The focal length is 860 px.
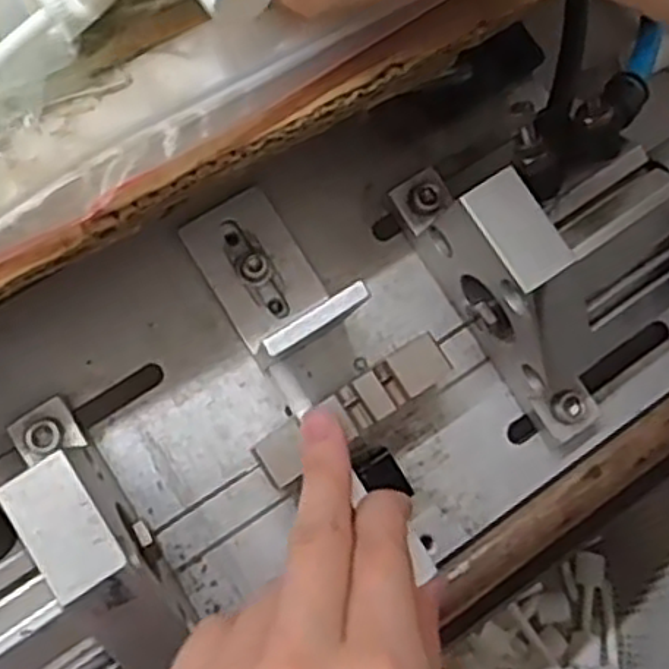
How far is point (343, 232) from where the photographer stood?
326mm

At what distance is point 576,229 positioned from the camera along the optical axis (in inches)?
10.75

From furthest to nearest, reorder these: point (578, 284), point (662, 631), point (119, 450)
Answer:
1. point (662, 631)
2. point (119, 450)
3. point (578, 284)

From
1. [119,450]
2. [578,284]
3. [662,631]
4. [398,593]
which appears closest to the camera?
[398,593]

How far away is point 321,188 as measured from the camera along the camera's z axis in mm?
327

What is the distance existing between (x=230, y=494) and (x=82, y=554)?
8.1 cm

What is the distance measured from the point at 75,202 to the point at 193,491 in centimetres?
12.6

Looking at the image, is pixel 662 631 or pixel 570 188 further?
pixel 662 631

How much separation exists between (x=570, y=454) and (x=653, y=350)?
0.053 metres

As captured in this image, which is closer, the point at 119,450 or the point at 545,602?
the point at 119,450

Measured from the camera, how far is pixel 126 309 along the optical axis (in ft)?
1.014

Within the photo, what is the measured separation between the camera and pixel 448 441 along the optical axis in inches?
12.68

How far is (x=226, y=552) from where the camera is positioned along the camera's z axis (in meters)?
0.307

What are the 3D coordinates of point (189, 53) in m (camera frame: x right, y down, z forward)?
(-0.040, -0.079, 0.233)

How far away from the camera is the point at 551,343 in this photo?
0.274m

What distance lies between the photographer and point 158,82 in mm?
230

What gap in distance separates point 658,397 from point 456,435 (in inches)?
3.18

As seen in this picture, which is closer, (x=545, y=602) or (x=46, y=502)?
(x=46, y=502)

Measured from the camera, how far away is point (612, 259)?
0.916ft

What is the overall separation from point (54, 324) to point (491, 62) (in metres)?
0.181

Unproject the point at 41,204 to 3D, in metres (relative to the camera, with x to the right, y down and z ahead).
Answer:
(-0.075, -0.034, 0.217)

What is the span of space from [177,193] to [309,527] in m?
0.098

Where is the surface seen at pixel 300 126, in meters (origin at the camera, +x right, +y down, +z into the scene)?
(-0.010, -0.060, 0.240)
